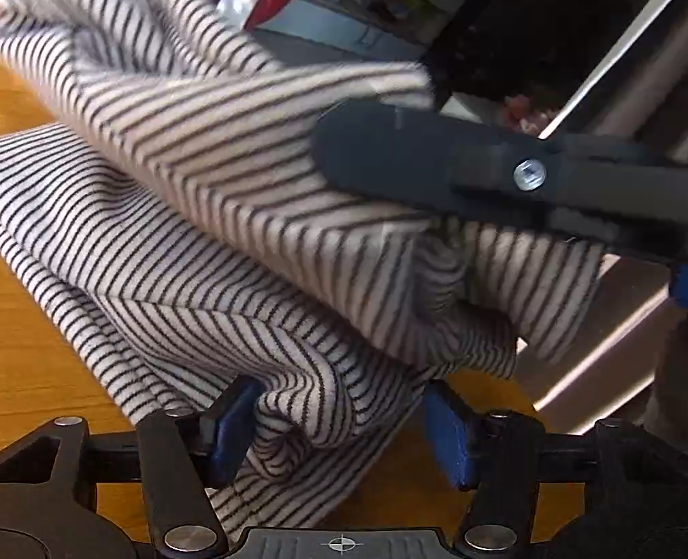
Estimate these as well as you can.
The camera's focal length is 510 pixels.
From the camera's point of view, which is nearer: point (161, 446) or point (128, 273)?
point (161, 446)
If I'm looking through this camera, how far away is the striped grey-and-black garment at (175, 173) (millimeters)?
100 mm
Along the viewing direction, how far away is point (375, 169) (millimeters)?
90 mm
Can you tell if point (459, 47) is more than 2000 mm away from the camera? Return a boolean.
true
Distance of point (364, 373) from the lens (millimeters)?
136 mm
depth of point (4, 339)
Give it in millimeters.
135 mm
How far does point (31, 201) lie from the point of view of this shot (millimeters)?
147 mm
